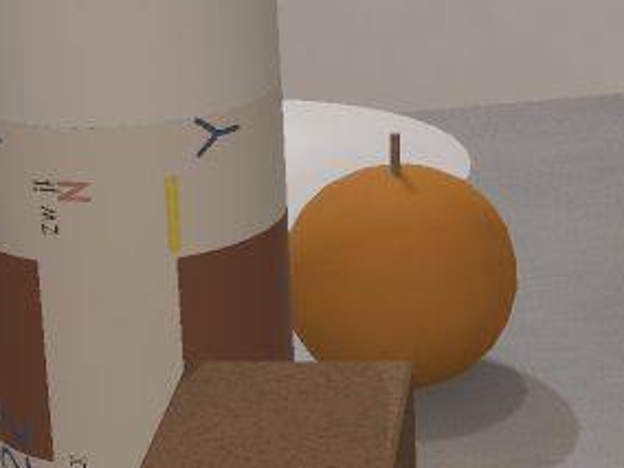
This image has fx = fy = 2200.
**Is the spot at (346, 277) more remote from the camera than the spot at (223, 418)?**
Yes

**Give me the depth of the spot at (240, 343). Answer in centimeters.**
41.4

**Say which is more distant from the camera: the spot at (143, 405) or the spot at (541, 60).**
spot at (541, 60)

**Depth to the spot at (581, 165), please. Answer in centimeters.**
74.4

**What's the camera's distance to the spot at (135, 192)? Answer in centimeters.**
39.6

